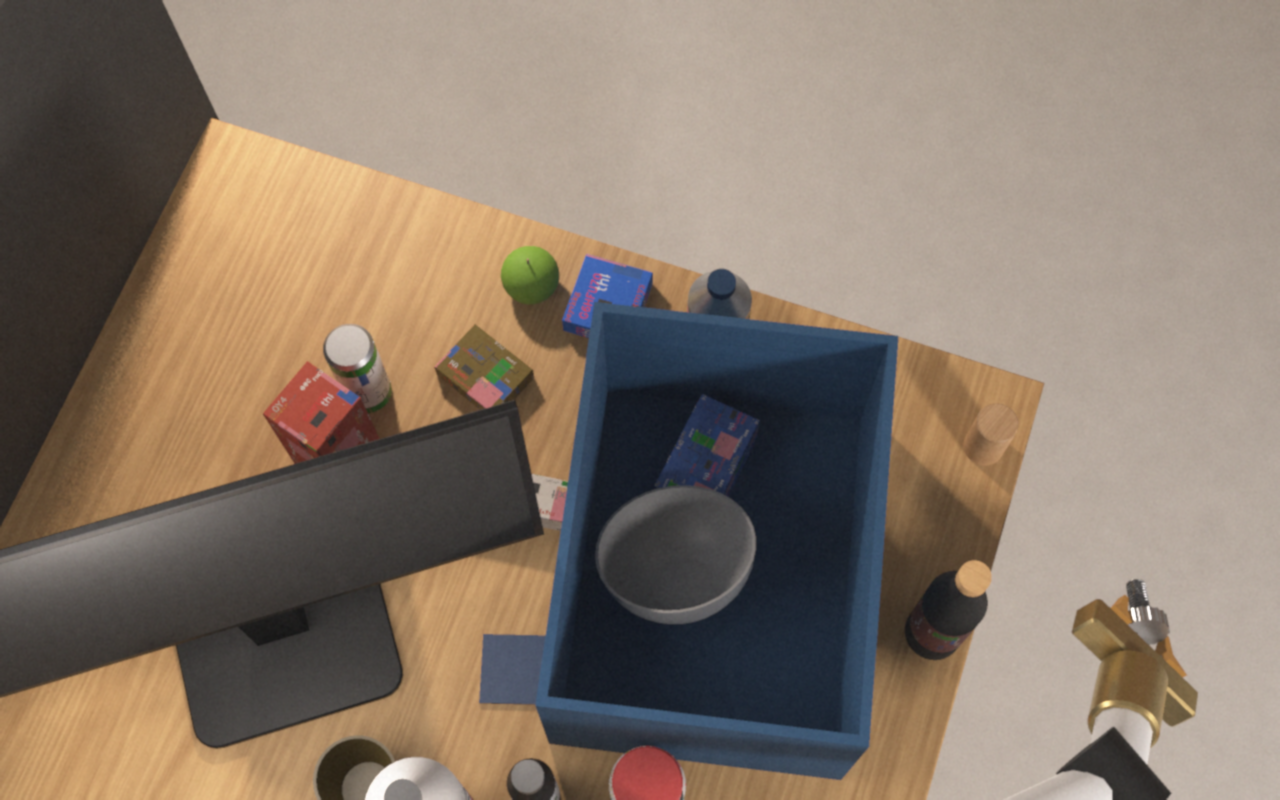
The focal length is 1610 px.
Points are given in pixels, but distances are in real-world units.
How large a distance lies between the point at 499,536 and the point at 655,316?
10.35 inches

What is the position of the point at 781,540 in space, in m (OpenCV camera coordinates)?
(0.151, 0.150, 1.722)

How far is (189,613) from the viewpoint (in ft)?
4.83

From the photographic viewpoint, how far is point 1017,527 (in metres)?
2.54

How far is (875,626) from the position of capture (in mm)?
1468

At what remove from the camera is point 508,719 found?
1658mm

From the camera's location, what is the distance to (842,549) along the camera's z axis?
1718 millimetres

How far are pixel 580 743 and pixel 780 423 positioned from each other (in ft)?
1.36

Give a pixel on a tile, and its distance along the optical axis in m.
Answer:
(510, 668), 1.673 m

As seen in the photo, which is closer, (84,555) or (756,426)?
(84,555)

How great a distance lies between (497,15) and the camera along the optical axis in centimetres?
288.0

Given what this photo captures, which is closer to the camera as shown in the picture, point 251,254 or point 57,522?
point 57,522

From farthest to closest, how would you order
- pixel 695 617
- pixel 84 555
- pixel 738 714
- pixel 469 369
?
1. pixel 469 369
2. pixel 738 714
3. pixel 695 617
4. pixel 84 555

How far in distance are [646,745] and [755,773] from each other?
0.13 m

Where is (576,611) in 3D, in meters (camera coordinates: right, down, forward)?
(-0.067, 0.223, 1.693)

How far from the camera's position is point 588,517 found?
1.71 metres

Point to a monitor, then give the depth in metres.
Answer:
(269, 574), 1.442 metres

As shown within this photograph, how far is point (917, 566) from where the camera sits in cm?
171.4

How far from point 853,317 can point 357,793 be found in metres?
1.33
